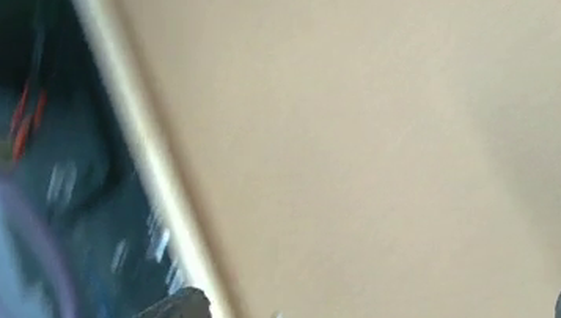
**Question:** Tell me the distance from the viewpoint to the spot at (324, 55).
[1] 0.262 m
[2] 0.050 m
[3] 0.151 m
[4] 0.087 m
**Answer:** 1

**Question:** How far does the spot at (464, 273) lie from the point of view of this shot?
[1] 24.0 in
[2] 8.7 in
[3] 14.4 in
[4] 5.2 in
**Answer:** 2

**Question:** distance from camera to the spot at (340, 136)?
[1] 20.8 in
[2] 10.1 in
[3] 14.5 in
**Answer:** 2

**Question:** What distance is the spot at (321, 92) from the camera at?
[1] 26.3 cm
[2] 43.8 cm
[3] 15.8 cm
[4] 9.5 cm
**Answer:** 1

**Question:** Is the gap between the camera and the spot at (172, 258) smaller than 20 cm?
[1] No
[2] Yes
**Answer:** 1

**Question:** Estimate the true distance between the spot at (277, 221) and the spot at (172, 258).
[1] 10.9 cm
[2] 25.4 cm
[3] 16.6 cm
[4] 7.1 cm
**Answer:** 4

